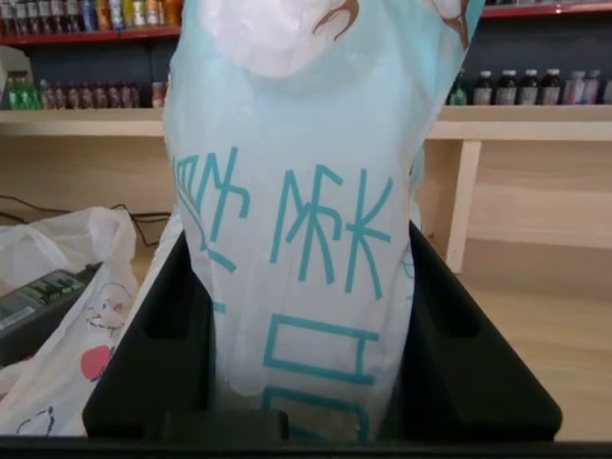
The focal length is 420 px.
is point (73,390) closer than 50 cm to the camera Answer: yes
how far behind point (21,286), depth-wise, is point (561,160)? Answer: ~10.2 cm
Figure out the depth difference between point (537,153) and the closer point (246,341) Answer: ~43.8 cm
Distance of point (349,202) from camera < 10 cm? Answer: yes
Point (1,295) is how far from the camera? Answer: ~39.9 cm
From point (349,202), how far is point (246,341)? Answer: ~3.1 cm
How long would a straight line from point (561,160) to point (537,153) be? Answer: ~2.7 cm
